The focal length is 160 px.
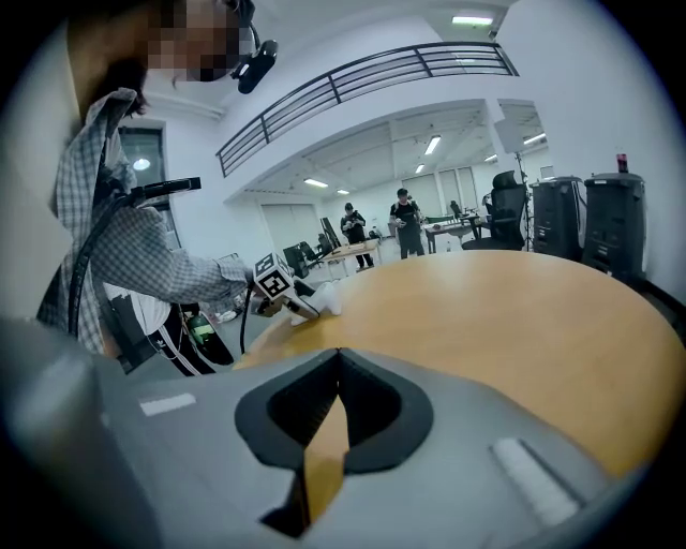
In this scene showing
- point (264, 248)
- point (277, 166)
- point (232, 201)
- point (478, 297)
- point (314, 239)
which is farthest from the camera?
point (314, 239)

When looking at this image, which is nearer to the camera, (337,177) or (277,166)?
(277,166)

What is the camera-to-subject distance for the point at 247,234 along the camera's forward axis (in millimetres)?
3493

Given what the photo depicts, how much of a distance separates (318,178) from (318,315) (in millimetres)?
4118

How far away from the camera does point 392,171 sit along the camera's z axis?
430.1 centimetres

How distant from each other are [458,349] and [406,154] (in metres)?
4.52

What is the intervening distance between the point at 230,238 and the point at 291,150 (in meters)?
2.22

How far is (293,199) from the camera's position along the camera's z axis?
4.95 m

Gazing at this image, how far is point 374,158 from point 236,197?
10.868ft

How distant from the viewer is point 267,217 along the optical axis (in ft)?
13.58

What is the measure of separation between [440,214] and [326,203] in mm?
3899

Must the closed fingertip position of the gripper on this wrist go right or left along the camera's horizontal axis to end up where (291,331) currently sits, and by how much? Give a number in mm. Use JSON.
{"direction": "left", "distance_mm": 126}

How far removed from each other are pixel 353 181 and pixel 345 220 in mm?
2033

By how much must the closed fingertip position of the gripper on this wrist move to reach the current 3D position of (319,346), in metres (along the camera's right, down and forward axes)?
(-0.037, 0.111, 0.222)

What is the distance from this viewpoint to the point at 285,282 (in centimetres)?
34.6

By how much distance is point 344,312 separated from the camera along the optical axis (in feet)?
1.44

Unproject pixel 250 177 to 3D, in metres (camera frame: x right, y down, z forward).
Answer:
(-1.631, -1.676, 2.497)

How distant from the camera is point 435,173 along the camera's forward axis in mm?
4318

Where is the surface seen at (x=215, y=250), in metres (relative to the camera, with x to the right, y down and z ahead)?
(-2.496, -0.395, 2.795)

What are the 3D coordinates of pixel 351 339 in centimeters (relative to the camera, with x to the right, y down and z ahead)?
(2.2, 14.6, 32.7)

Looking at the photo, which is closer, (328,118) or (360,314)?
(360,314)

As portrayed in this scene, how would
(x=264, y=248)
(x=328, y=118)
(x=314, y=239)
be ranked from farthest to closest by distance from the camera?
1. (x=314, y=239)
2. (x=264, y=248)
3. (x=328, y=118)

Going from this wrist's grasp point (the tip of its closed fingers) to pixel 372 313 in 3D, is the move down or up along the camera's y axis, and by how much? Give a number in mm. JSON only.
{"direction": "down", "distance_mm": 57}

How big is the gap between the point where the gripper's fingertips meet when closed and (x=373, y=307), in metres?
0.34

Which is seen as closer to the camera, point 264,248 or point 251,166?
point 251,166

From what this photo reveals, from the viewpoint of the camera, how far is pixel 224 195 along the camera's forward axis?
2.84m

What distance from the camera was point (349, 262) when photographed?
4.38m
